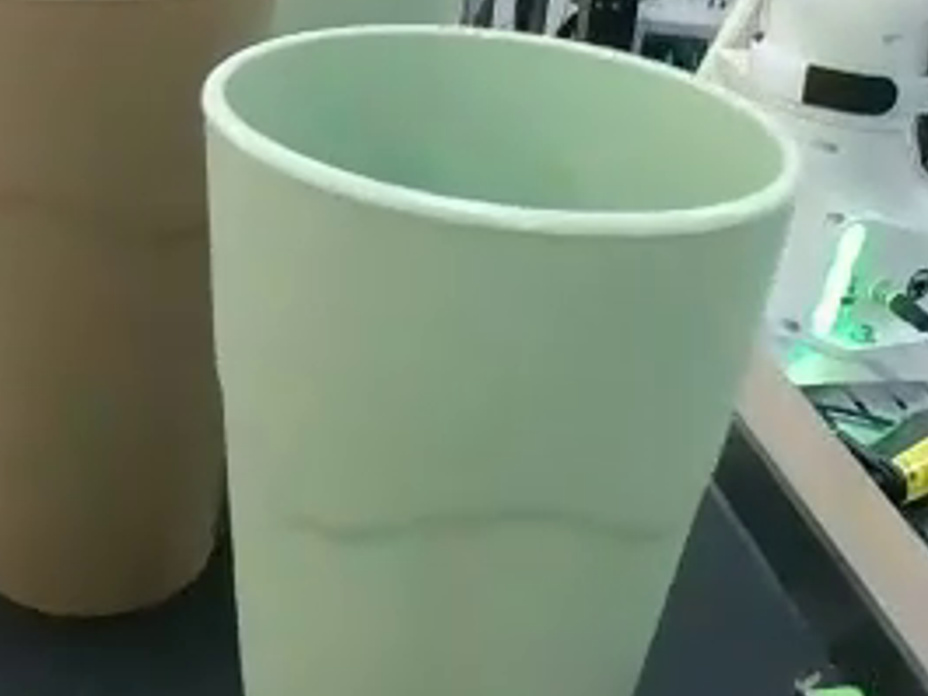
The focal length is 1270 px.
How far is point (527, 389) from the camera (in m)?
0.156
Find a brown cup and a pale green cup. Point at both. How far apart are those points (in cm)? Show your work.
Brown cup: at (54, 43), depth ≈ 21.9 cm
Pale green cup: at (499, 243), depth ≈ 14.5 cm
Offset in the image plane ≈ 8.9 cm
Depth offset = 21.9 − 14.5 = 7.4 cm
Straight-line distance = √(offset in the image plane² + depth offset²) = √(8.9² + 7.4²) = 11.6 cm
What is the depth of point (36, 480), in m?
0.267
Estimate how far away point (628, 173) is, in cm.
21.3
